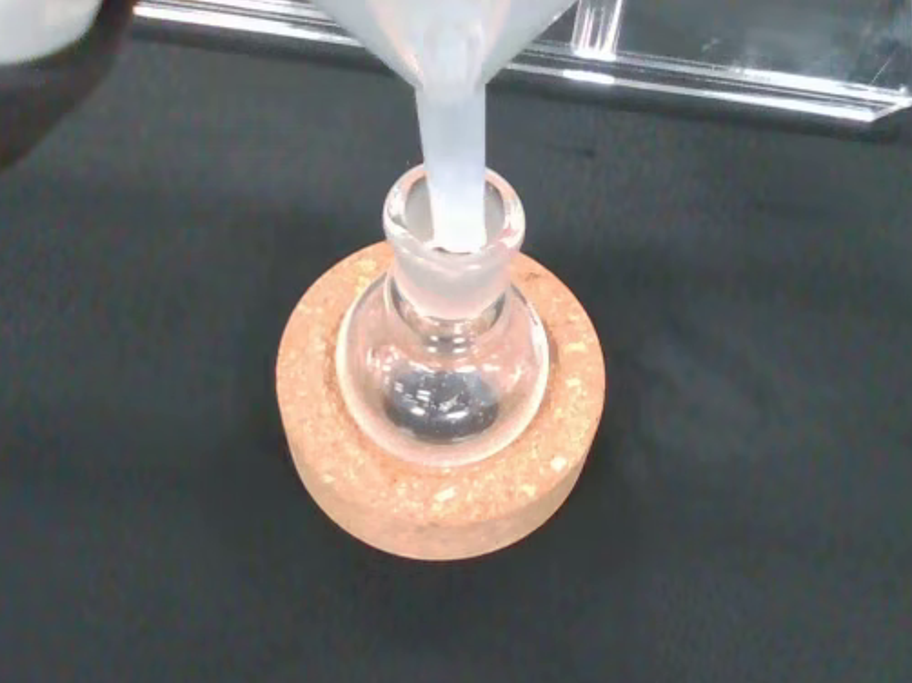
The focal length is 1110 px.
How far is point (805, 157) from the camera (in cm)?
34.1
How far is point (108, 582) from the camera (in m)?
0.26
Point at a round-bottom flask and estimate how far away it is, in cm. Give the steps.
Location: (440, 342)
Edges: (346, 317), (536, 317)
Span in pixels = 536 - 346 = 190 px
True span ≈ 4.4 cm
Distance = focal length × true span / span in pixels = 1110 × 4.4 / 190 = 25.7 cm
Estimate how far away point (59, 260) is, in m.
0.30
